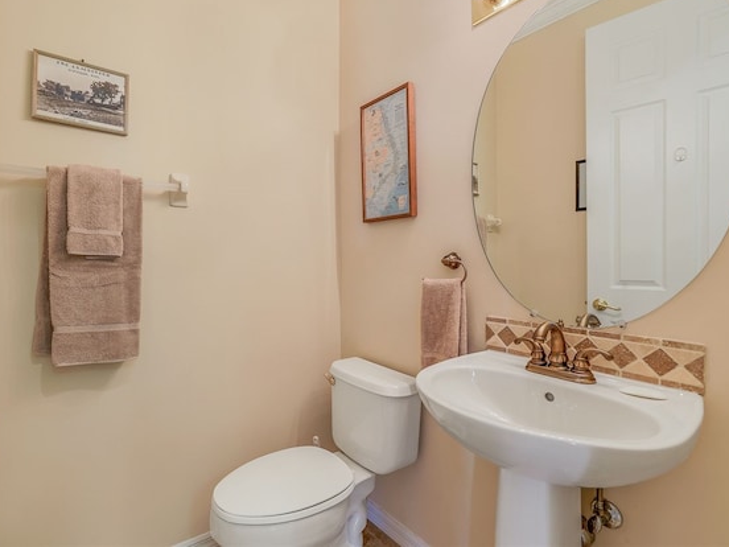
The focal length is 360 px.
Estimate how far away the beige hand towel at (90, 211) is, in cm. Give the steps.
Opposite edges: (94, 166), (93, 258)
Physical span ≈ 29.0 cm
Span in pixels = √((94 - 93)² + (258 - 166)²) = 92 px
Depth = focal length · physical span / span in pixels = 360 · 29.0 / 92 = 113.5 cm
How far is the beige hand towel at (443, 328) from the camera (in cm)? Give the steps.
Opposite edges: (442, 278), (443, 361)
Physical span ≈ 28.0 cm
Span in pixels = √((443 - 442)² + (361 - 278)²) = 83 px
Depth = focal length · physical span / span in pixels = 360 · 28.0 / 83 = 121.4 cm
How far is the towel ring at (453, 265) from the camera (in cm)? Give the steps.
Opposite edges: (442, 257), (467, 278)
Physical span ≈ 11.4 cm
Span in pixels = √((467 - 442)² + (278 - 257)²) = 33 px
Depth = focal length · physical span / span in pixels = 360 · 11.4 / 33 = 124.4 cm
